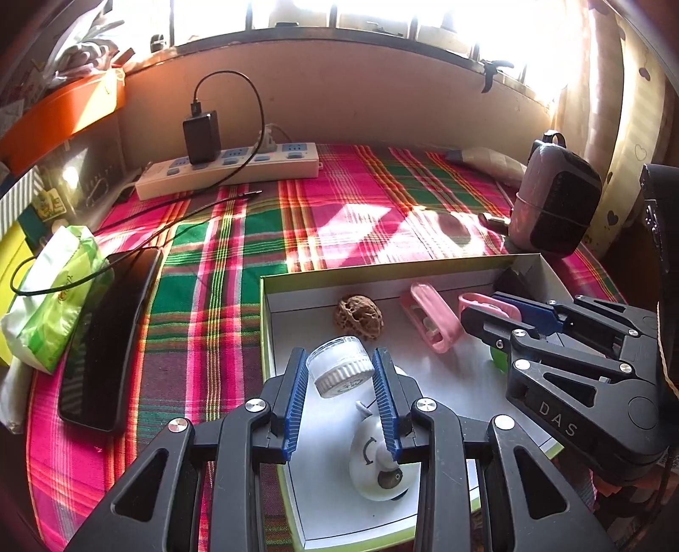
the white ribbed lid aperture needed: 2.5 cm
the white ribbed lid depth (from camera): 9.9 cm
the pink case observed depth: 16.0 cm
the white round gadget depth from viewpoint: 9.5 cm
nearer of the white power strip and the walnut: the walnut
